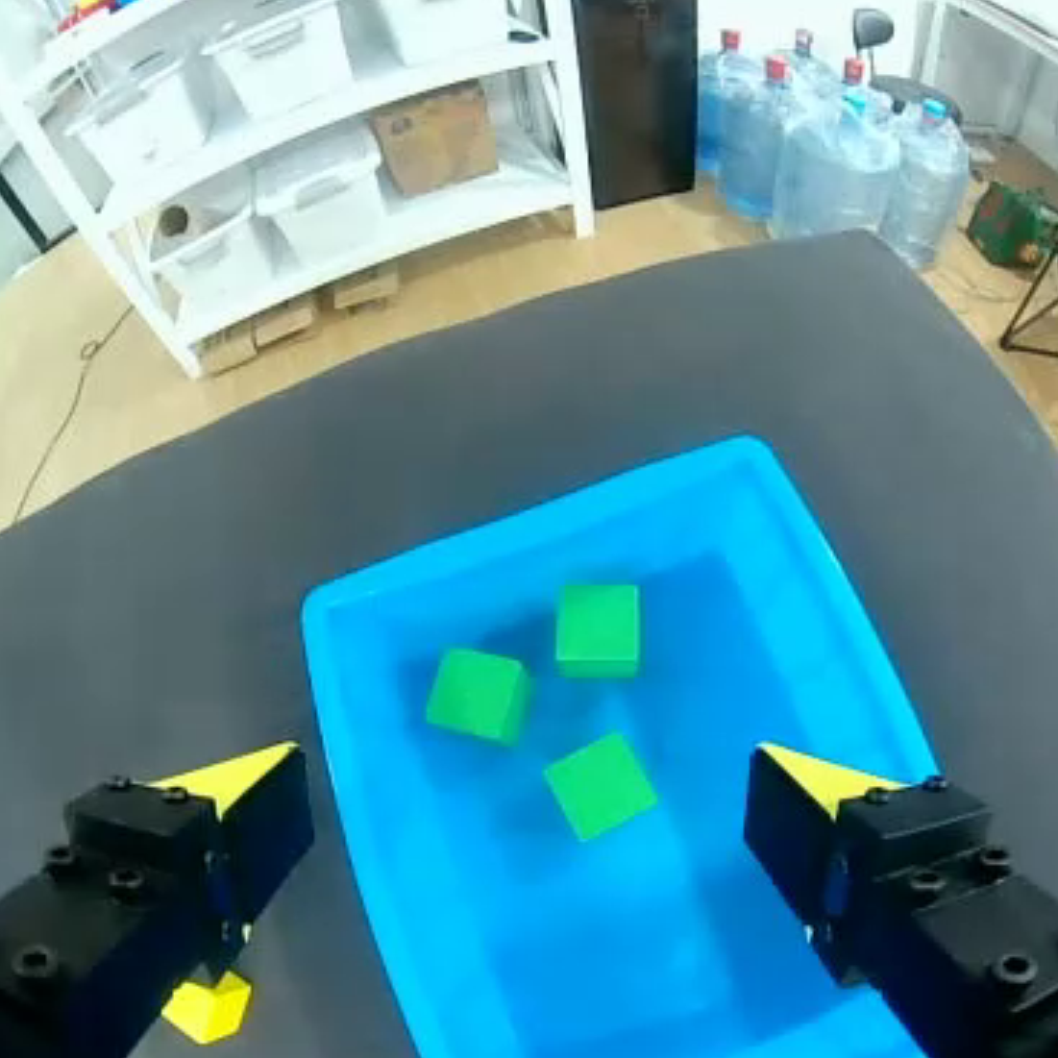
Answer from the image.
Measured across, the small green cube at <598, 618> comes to 2.9 centimetres.
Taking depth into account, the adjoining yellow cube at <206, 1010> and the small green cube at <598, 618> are 23.5 centimetres apart.
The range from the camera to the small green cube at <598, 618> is 21.7 centimetres.
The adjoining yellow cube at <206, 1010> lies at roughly 16.4 centimetres from the camera.
